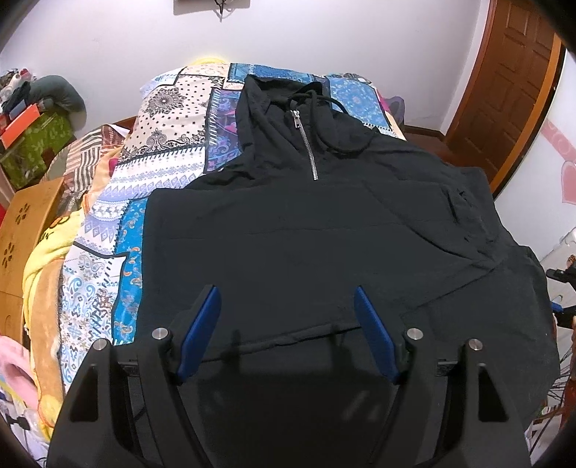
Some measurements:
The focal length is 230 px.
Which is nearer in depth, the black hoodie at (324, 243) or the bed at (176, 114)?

the black hoodie

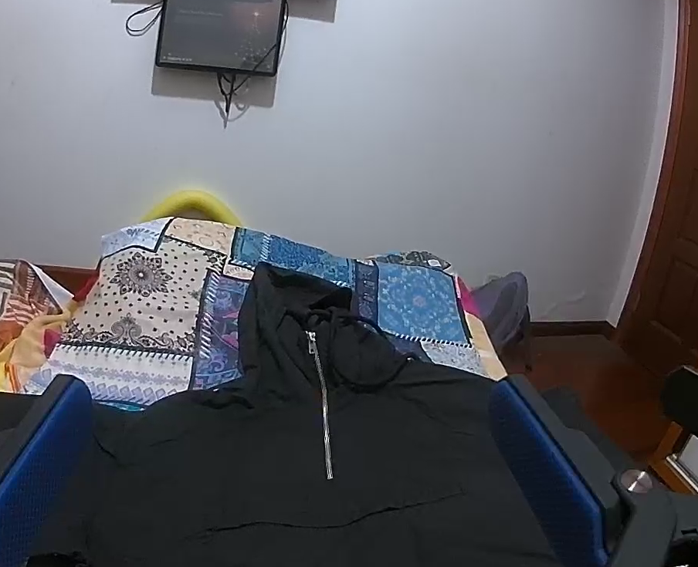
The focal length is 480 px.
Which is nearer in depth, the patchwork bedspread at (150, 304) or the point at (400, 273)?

the patchwork bedspread at (150, 304)

